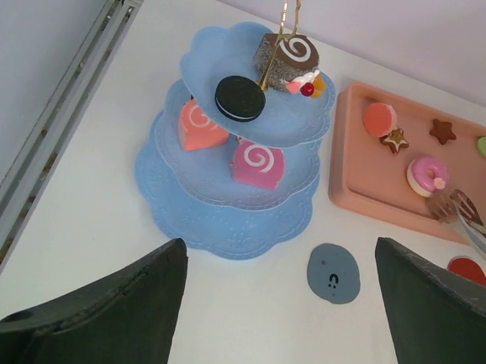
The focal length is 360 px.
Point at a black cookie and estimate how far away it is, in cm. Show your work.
Position in the image: (240, 97)
Edge pixels: (215, 91), (263, 107)
Span in the image = √((263 − 215)² + (107 − 91)²) = 51 px
Actual span ≈ 4.5 cm
Depth = focal length × actual span ÷ span in the image = 360 × 4.5 ÷ 51 = 31.8 cm
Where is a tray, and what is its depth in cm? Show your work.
Position in the image: (292, 123)
Edge pixels: (194, 37), (319, 138)
Span in the image = √((319 − 194)² + (138 − 37)²) = 161 px
Actual span ≈ 15.4 cm
Depth = focal length × actual span ÷ span in the image = 360 × 15.4 ÷ 161 = 34.4 cm
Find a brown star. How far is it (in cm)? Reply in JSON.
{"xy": [442, 132], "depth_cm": 66.1}
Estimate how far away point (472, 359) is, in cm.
7.4
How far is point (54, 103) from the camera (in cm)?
53.7
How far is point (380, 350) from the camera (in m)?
0.51
